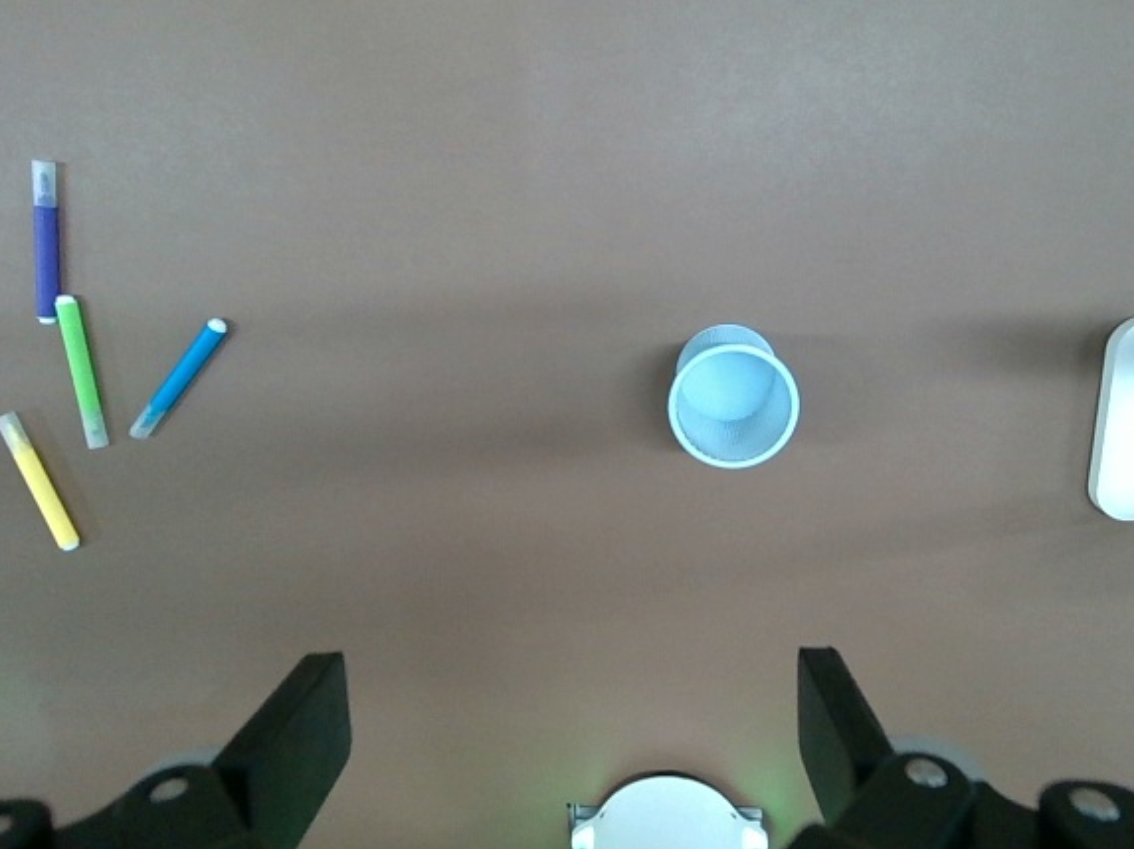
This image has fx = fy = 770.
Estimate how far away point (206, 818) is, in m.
0.10
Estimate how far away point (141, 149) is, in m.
0.61
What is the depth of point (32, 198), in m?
0.62
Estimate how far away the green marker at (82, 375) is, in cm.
65.6
